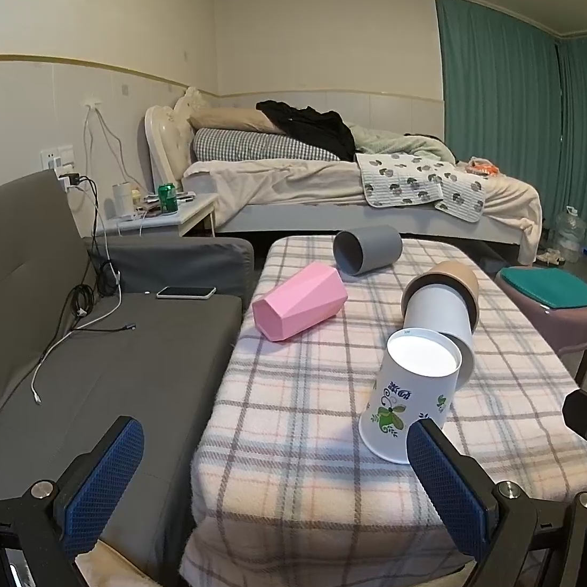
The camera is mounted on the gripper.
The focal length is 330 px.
Question: From the camera's perspective, is 'to the right of the tan cup at x=446, y=278' a wrong description of where the phone at x=186, y=293 is?
Answer: Yes.

Question: Nudge the phone at x=186, y=293 a little leftward in the picture: are the light grey cup at x=441, y=320 and the phone at x=186, y=293 then further apart or closer together?
Answer: Further apart.

Question: If they were matching objects, which would take up fewer pixels in this wrist-camera shot, the dark grey cup at x=366, y=251 or the phone at x=186, y=293?
Answer: The phone.

Question: If the robot pushed the pink faceted cup at x=300, y=302 sideways toward the tan cup at x=446, y=278, would it push to the left or right, as seen by the camera?
Answer: Right.

